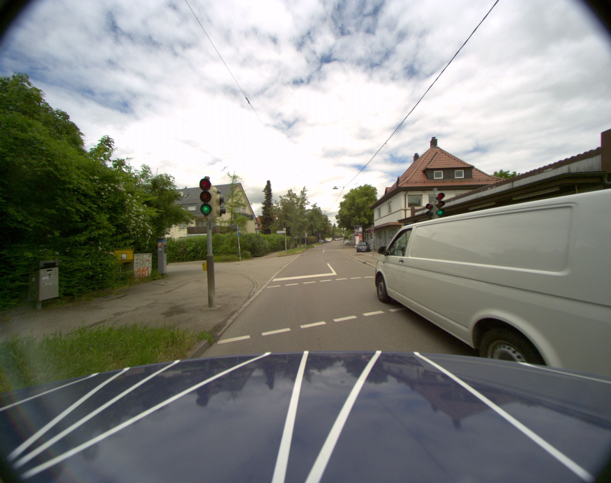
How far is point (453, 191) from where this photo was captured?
2043cm

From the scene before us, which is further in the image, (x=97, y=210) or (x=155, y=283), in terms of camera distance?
(x=155, y=283)

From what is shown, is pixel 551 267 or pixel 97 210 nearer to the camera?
pixel 551 267

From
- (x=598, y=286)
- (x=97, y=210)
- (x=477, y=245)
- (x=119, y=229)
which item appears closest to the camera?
(x=598, y=286)

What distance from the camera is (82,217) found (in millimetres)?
5312

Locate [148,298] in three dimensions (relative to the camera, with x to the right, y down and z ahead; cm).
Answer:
(-508, 175, 687)

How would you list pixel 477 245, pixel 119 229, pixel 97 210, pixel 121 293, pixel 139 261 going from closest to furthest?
1. pixel 477 245
2. pixel 97 210
3. pixel 121 293
4. pixel 119 229
5. pixel 139 261

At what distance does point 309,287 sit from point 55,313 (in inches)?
271

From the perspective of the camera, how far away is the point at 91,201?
18.2 feet

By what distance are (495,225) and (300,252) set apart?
20020 mm

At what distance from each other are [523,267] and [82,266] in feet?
29.1

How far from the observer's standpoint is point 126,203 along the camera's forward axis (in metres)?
6.88

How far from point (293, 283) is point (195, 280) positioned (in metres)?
5.18

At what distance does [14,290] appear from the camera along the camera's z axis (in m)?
4.89

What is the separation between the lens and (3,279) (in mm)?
4414

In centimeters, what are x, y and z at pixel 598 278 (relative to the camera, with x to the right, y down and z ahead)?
(194, 23, 143)

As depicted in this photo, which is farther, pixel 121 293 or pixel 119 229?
pixel 119 229

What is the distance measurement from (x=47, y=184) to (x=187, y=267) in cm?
1501

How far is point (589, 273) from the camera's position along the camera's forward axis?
58.1 inches

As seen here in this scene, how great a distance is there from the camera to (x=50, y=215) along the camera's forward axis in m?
5.08

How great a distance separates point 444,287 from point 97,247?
876 cm

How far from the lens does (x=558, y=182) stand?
7503mm

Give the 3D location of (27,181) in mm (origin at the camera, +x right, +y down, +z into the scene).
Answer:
(-5892, -1306, 4535)
